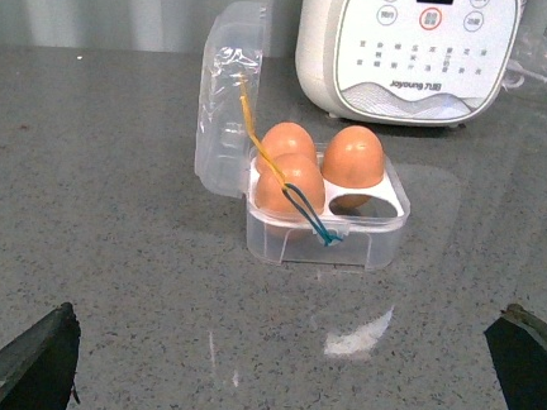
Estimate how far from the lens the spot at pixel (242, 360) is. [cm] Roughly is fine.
The camera is 25 cm from the spot at pixel (242, 360).
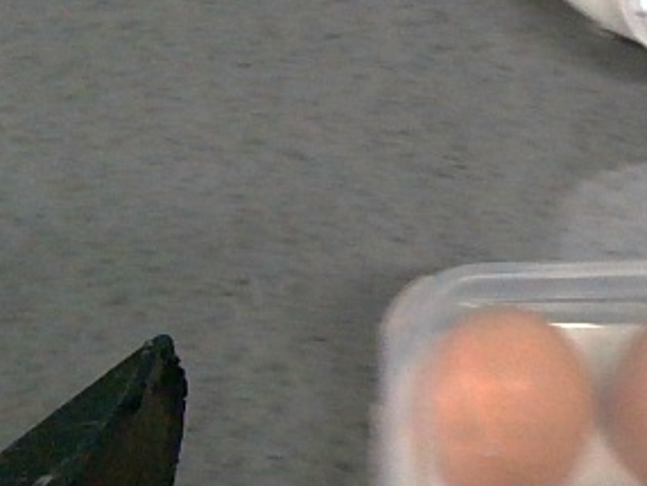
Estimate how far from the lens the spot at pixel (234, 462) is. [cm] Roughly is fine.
The camera is 25 cm from the spot at pixel (234, 462).
